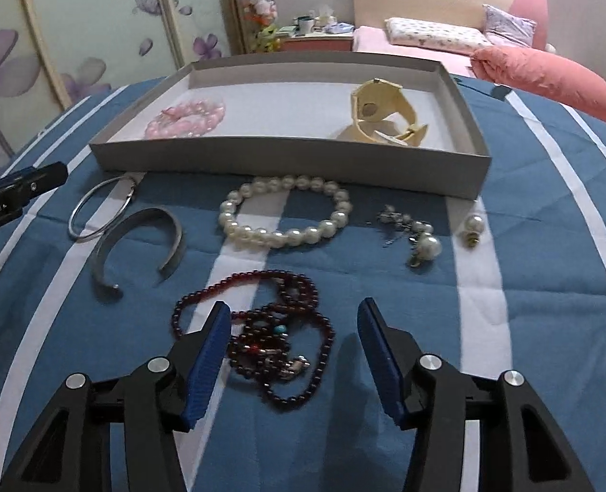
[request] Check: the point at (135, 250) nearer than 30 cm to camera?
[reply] yes
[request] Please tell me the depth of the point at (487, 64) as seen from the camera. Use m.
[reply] ~0.924 m
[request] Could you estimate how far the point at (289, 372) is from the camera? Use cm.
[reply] ~11.8 cm
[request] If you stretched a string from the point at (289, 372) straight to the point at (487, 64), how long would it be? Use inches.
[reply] ~55.8 in
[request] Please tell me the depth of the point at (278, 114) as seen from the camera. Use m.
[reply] ~0.262 m
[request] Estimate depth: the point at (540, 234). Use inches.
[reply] ~5.9 in
